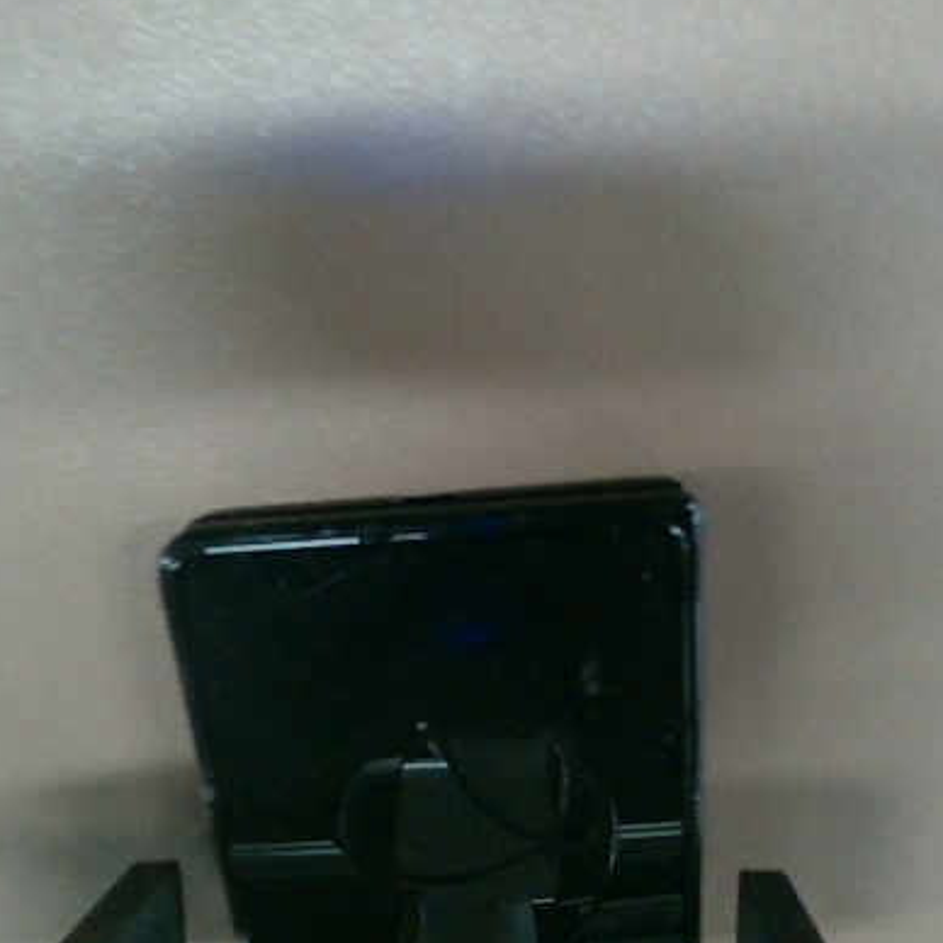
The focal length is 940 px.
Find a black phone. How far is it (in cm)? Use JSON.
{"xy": [414, 672], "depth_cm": 12.8}
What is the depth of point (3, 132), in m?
0.111
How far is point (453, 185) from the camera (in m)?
0.115
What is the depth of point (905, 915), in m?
0.160
